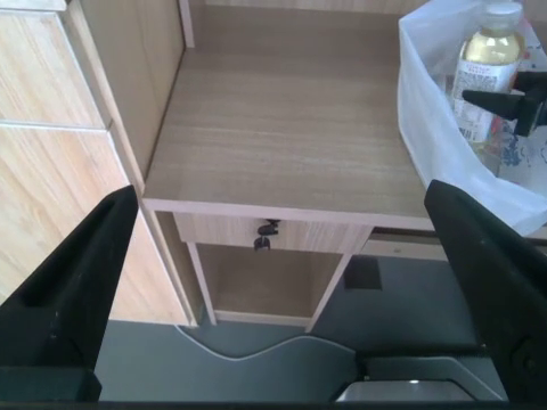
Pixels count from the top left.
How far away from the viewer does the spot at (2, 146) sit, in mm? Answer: about 412 mm
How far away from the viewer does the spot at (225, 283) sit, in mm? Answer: about 1011 mm
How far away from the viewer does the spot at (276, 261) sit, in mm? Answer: about 1062 mm
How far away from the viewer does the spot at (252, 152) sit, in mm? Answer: about 528 mm
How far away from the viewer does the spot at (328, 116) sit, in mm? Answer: about 579 mm
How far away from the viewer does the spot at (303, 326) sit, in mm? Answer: about 1085 mm
